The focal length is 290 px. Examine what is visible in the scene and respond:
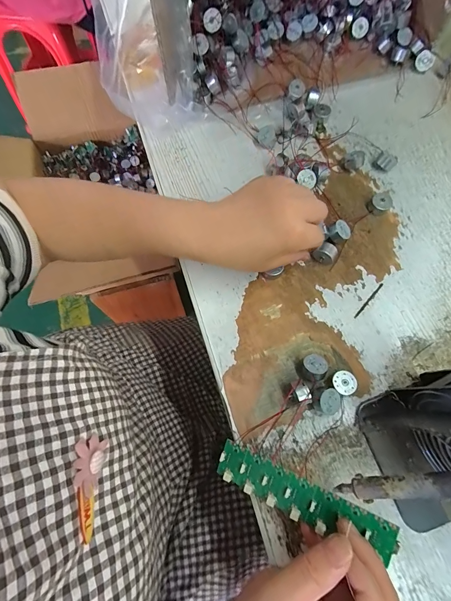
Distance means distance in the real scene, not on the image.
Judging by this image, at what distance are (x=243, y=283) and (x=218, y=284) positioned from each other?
28 millimetres

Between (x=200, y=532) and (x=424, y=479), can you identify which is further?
(x=200, y=532)

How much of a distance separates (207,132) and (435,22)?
345mm

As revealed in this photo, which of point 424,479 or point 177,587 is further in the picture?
point 177,587

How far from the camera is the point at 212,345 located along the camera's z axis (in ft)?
0.976

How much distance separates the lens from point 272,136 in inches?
14.42

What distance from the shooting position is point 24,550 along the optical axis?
6.07 inches

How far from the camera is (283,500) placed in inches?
8.96

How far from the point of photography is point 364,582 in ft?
0.576

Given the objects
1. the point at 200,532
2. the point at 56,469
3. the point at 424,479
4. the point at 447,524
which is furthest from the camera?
the point at 200,532

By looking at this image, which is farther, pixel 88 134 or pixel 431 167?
pixel 88 134

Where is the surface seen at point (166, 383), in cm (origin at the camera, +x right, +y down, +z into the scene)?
(-9.7, 13.6, 47.0)

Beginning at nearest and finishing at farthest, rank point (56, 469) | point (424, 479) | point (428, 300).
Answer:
point (424, 479) < point (56, 469) < point (428, 300)

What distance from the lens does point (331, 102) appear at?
1.319 feet

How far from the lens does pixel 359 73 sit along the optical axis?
41.5cm

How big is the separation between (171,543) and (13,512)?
0.875 feet

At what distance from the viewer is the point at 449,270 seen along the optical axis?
1.058 feet

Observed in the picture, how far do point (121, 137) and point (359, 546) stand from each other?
0.852 m

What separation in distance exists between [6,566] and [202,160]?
1.319ft

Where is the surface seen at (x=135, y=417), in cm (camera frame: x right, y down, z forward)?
(-10.0, 13.0, 31.7)

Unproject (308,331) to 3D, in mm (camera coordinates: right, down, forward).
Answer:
(88, 33, 304)

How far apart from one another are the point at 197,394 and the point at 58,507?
0.316 metres

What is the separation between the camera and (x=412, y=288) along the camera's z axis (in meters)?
0.317
